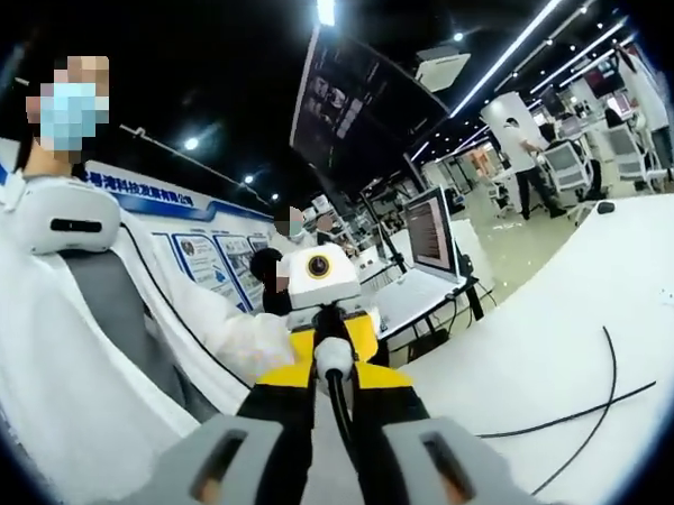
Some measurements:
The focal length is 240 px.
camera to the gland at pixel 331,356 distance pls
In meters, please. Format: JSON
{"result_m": 0.12}

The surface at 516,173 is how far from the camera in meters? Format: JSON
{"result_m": 2.75}

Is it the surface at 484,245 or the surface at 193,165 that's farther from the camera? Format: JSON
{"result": "surface at 484,245"}

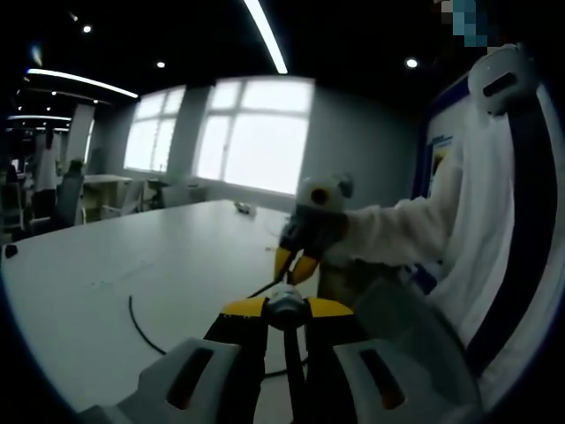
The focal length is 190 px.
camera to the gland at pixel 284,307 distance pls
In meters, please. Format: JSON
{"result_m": 0.09}

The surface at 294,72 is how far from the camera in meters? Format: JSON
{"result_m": 2.16}

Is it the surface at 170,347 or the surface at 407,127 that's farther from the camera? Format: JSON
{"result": "surface at 407,127"}

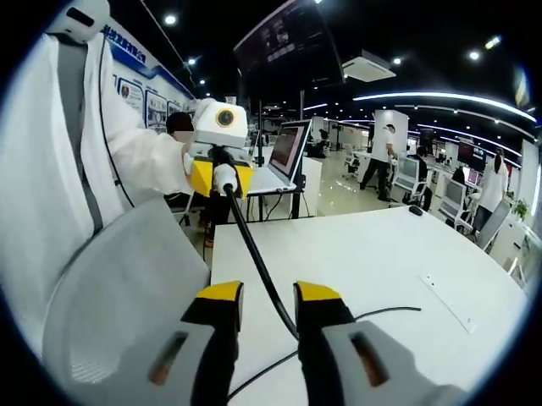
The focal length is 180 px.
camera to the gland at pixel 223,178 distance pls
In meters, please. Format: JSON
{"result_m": 0.16}

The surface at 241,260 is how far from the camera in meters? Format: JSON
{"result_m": 0.48}

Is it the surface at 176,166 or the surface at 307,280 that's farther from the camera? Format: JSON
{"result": "surface at 307,280"}

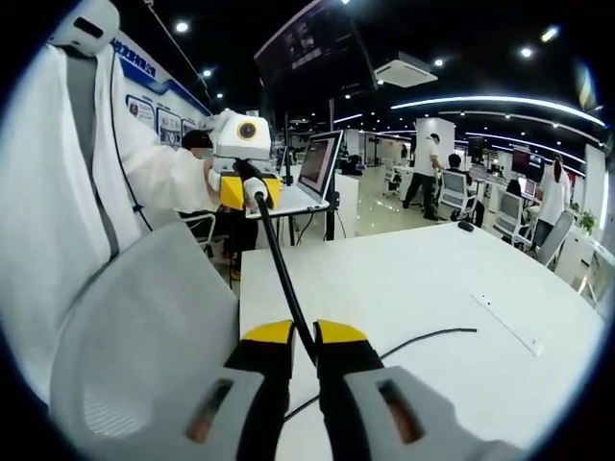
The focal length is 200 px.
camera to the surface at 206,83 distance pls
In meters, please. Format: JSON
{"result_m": 2.71}

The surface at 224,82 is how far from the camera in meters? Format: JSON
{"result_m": 2.91}

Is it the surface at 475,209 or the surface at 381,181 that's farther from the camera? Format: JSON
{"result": "surface at 381,181"}

